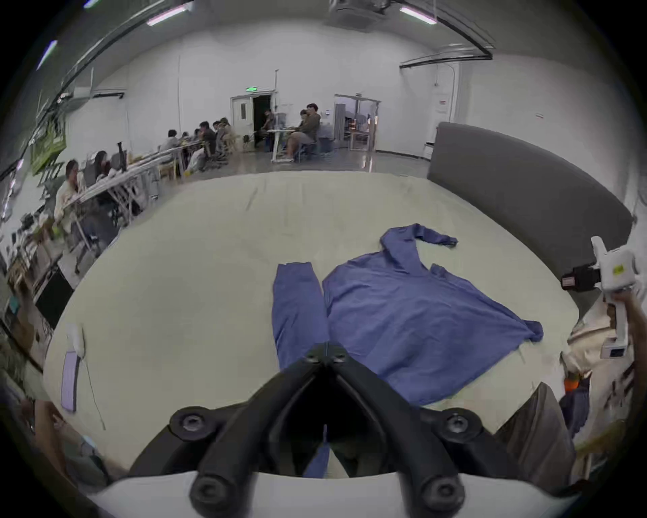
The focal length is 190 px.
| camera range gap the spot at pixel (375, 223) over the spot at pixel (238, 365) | 0.382 metres |
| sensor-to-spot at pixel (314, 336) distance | 0.295 metres |
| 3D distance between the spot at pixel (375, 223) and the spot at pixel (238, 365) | 0.579 metres |
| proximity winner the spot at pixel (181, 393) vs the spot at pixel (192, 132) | the spot at pixel (181, 393) |
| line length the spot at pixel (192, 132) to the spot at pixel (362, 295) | 7.639 metres |
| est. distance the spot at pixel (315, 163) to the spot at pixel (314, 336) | 4.360 metres |
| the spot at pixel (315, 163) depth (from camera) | 3.992 metres |
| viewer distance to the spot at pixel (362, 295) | 0.382 metres |
